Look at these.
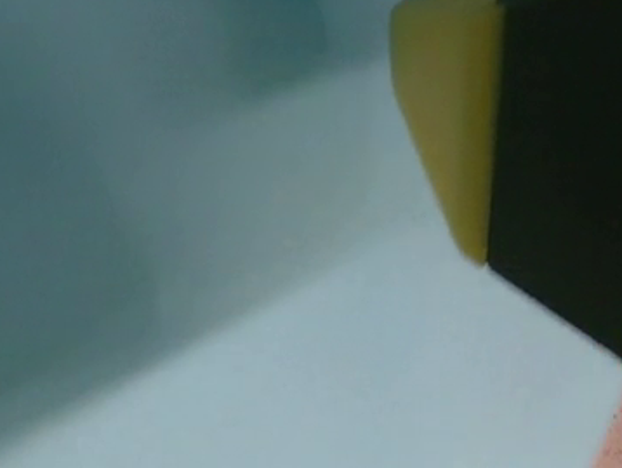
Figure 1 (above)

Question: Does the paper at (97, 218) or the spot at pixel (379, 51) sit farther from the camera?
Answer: spot at pixel (379, 51)

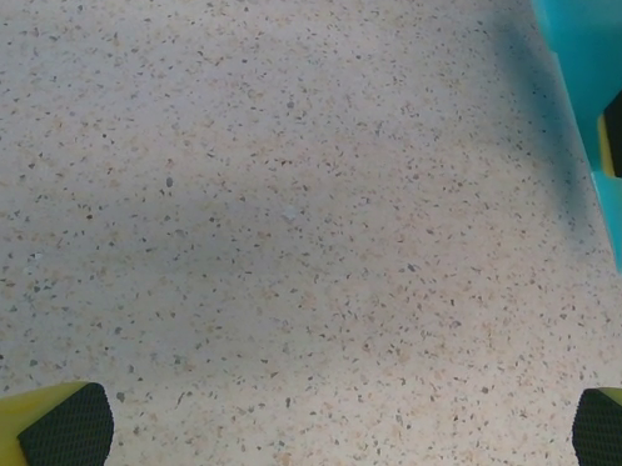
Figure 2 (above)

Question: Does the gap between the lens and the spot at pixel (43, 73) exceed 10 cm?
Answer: yes

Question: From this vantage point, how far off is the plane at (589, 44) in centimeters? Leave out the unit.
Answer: 28.3

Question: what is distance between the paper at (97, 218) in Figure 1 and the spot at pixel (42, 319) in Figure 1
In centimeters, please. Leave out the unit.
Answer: 1.7

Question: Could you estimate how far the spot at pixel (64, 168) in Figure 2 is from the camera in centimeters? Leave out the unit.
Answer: 24.5

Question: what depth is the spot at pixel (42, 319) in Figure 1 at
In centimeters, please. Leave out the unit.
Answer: 9.4

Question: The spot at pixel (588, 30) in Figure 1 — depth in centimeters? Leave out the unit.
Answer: 7.1

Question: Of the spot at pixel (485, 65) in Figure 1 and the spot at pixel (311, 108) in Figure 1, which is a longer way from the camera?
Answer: spot at pixel (311, 108) in Figure 1

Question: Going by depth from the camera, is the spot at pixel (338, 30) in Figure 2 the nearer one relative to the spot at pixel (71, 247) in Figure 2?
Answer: no

